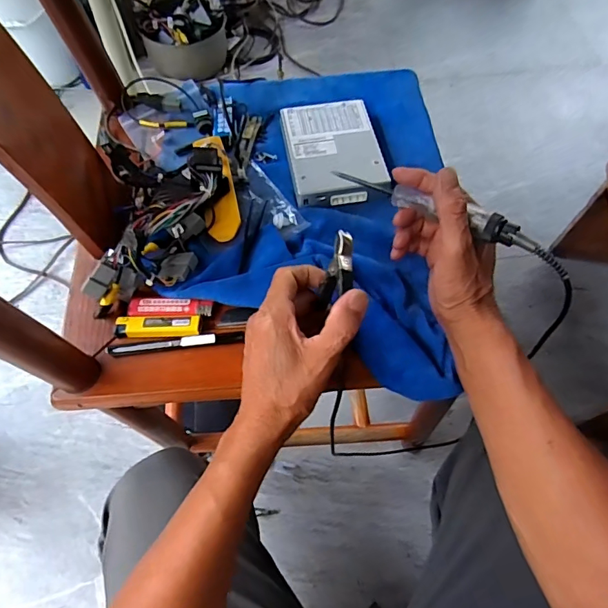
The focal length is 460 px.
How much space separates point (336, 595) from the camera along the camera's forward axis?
70.5 centimetres

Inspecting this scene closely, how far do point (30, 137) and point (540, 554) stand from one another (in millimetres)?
513

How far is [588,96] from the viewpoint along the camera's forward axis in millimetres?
1134

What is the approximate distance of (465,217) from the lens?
36.8 centimetres

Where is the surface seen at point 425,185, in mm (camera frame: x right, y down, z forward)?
(108, -105, 408)

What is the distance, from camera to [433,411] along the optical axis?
0.68 metres

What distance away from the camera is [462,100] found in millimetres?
1287

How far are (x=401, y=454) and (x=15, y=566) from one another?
0.63 m

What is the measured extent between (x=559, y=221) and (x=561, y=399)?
43.1 centimetres

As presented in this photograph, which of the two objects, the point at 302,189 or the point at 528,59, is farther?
the point at 528,59

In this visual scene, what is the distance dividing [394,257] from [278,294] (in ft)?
0.45

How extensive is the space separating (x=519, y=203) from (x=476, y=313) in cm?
81.3

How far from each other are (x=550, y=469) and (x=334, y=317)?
19.1 centimetres

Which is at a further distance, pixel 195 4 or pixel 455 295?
pixel 195 4

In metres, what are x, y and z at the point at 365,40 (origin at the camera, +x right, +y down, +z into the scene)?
(0.173, -0.736, 1.283)

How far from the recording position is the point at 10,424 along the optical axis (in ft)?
2.62

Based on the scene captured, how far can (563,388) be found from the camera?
86.9cm

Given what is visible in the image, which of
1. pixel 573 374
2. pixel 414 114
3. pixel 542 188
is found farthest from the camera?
pixel 542 188

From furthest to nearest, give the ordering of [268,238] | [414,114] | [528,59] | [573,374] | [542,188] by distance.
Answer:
1. [528,59]
2. [542,188]
3. [573,374]
4. [414,114]
5. [268,238]

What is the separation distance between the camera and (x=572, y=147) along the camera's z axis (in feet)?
3.65

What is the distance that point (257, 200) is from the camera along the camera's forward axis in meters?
0.52

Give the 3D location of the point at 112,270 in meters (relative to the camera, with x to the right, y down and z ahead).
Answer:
(-0.177, -0.031, 0.424)
